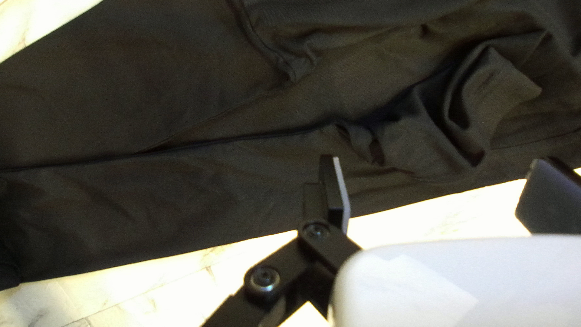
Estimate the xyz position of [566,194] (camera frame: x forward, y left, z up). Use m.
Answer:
(0.121, -0.102, -0.009)

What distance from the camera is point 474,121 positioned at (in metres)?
0.244

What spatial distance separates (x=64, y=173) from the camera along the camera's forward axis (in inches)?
12.50

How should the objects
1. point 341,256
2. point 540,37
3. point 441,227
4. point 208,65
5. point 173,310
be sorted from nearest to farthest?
point 341,256 → point 540,37 → point 208,65 → point 441,227 → point 173,310

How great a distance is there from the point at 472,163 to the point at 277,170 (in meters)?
0.160

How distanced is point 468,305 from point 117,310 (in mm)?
414

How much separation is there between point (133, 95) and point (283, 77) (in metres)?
0.136

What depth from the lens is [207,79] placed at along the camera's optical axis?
28.3 centimetres

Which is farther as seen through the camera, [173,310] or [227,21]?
[173,310]

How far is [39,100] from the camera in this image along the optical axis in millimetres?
306

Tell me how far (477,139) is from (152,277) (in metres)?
0.344

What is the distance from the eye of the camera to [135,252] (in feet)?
1.122

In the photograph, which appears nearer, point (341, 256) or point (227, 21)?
point (341, 256)

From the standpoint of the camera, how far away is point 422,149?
0.260m

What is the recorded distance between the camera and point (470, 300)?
0.209ft

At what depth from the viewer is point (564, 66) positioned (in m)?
0.226

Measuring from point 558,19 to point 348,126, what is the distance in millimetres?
159

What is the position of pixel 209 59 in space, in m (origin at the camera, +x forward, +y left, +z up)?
(0.278, 0.070, 0.095)

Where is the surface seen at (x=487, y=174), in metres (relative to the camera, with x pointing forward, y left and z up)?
(0.270, -0.162, -0.002)

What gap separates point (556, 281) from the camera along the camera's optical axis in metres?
0.067

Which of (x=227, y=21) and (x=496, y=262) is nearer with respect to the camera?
(x=496, y=262)

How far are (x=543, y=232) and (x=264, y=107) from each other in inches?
8.45

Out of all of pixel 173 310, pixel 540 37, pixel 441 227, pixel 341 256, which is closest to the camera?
pixel 341 256
